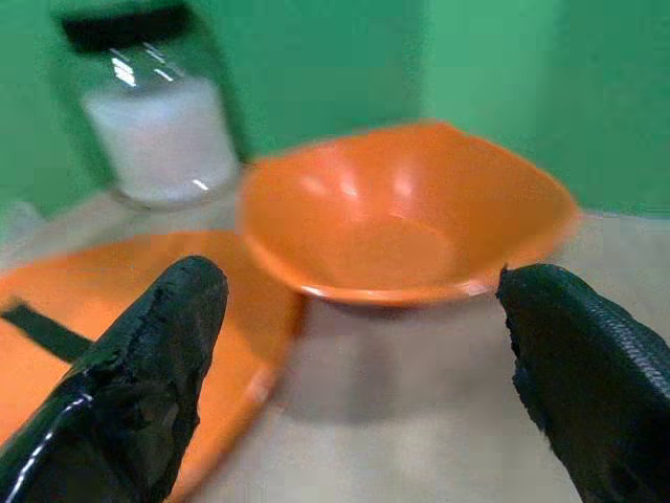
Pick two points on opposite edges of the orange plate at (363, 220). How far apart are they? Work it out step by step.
Physical size ≈ 18.5 cm
Edges: (243, 238), (567, 192)
Size in pixels = √((567 - 243)² + (238 - 192)²) = 327 px
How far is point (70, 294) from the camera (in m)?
0.295
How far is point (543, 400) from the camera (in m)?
0.082
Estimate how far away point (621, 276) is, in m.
0.263
